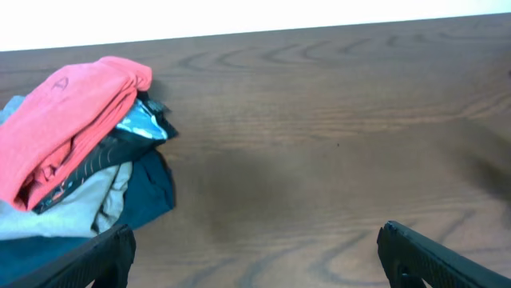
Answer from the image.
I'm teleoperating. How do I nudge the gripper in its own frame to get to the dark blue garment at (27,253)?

Left 30.1 cm, down 20.4 cm and forward 16.8 cm

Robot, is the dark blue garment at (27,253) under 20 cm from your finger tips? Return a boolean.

False

